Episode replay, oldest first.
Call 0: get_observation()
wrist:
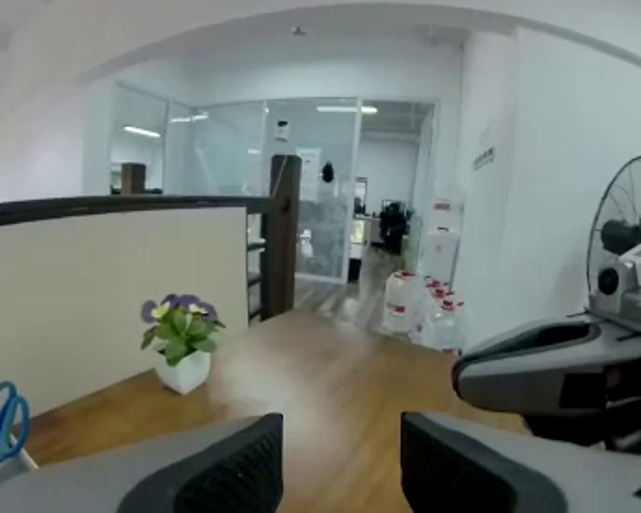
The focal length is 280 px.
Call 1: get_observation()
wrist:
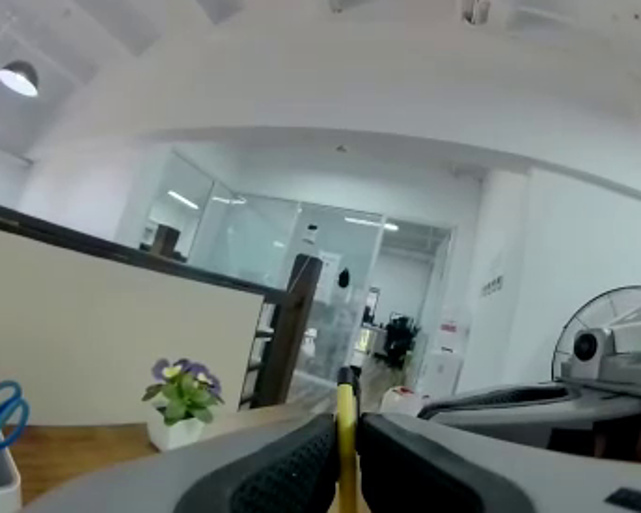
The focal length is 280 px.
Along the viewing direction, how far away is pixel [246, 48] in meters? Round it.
2.4 meters
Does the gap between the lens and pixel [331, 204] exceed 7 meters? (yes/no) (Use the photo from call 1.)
no
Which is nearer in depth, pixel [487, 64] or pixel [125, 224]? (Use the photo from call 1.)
pixel [487, 64]
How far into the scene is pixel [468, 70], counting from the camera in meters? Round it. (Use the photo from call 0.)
2.4 meters
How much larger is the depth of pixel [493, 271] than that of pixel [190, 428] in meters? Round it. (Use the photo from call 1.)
1.6 meters
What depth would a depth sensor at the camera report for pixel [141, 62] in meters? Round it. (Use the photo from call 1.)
3.0 meters
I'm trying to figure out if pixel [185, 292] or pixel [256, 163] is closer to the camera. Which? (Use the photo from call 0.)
pixel [185, 292]
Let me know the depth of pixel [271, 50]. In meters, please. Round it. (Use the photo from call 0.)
3.2 meters
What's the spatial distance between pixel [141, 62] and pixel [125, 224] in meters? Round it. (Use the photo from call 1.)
2.2 meters
